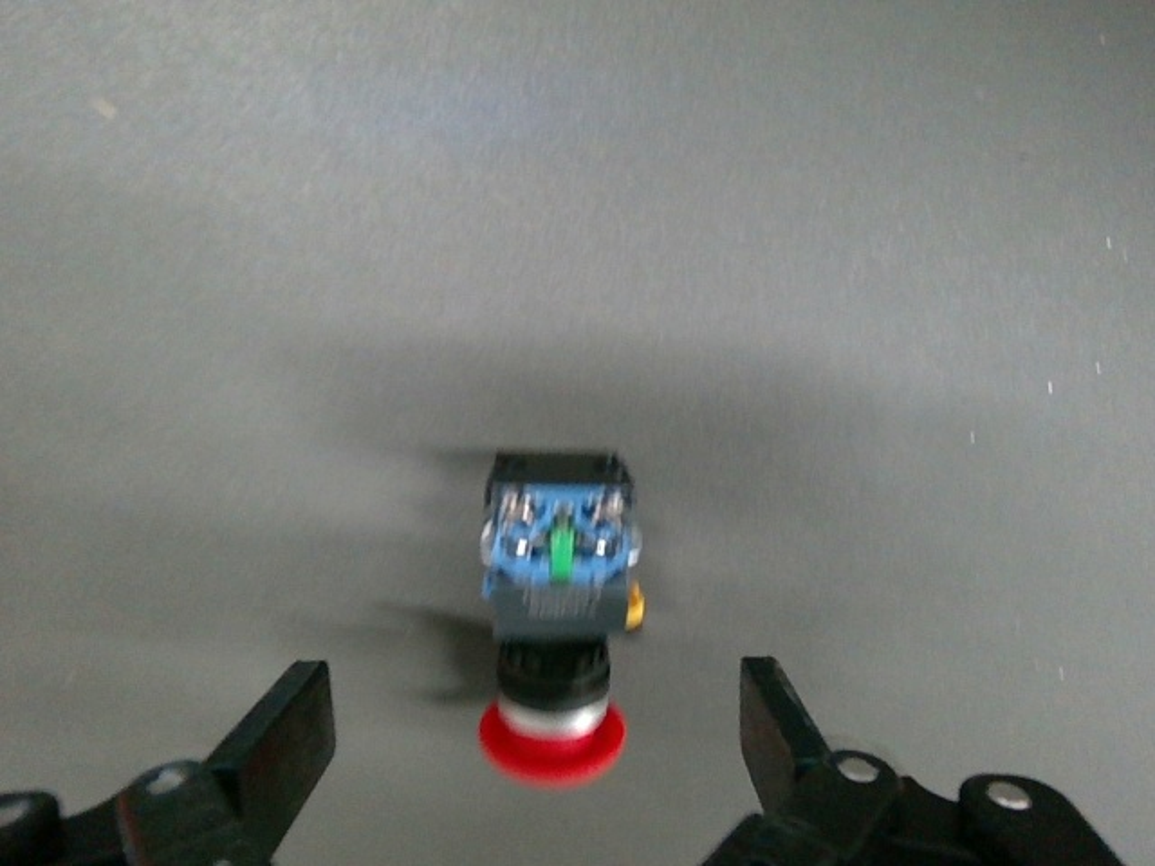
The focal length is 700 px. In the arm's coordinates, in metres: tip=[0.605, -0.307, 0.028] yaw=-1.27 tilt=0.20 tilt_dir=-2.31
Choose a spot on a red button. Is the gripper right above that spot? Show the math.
Red button: pixel (554, 616)
Going straight down, the gripper lands at: (539, 705)
Error right in the image ≈ 0.004 m
Error up in the image ≈ 0.024 m
Image right, in the arm's axes = (cos(yaw), sin(yaw)) = (cos(-1.27), sin(-1.27)) = (0.296, -0.955)
Image up, in the arm's axes = (-sin(yaw), cos(yaw)) = (0.955, 0.296)
Move = error right × image right + error up × image up = 0.004 × (0.296, -0.955) + 0.024 × (0.955, 0.296) = (0.024, 0.003) m
Goal = tip + move = (0.605, -0.307) + (0.024, 0.003) = (0.629, -0.304) m
Length of the move = √(0.024² + 0.003²) = 0.024 m
Lined up (within 0.02 m)? 0.024 ≥ 0.02, so no
